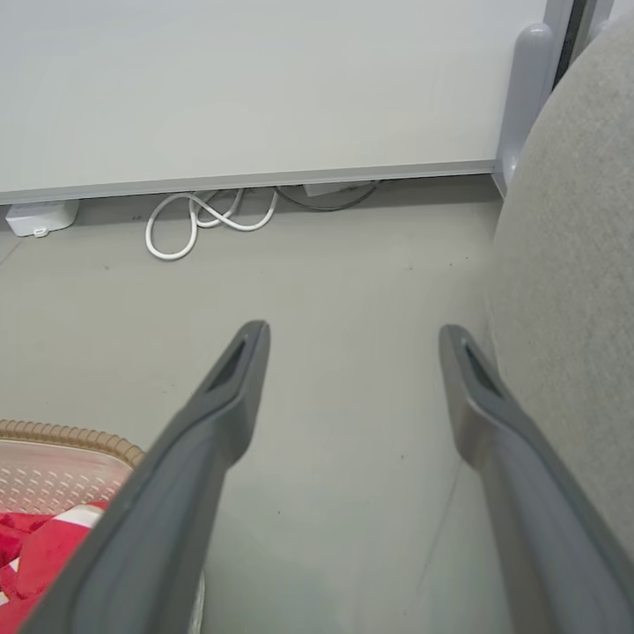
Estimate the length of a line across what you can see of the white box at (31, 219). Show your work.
Actual size ≈ 10.0 cm
Edges: (7, 222), (75, 216)
Size in the image = √((75 - 7)² + (222 - 216)²) = 68 px
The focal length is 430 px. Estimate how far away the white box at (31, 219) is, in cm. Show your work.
Depth = focal length · actual size / size in the image = 430 · 10.0 / 68 = 63.2 cm
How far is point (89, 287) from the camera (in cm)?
58.3
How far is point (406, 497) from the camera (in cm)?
38.3
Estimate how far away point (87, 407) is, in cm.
46.1
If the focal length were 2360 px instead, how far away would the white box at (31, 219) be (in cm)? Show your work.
Depth = focal length · actual size / size in the image = 2360 · 10.0 / 68 = 347.1 cm
